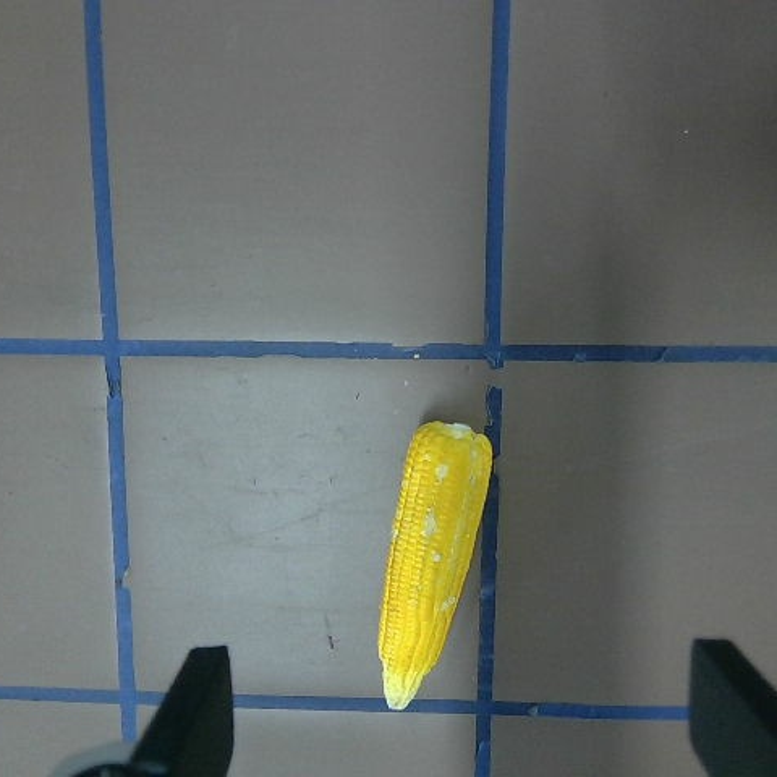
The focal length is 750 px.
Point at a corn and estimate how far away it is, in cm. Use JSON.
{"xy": [447, 468], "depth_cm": 43.3}
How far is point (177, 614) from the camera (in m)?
0.505
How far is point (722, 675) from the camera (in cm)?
13.0
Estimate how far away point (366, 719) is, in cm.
51.2
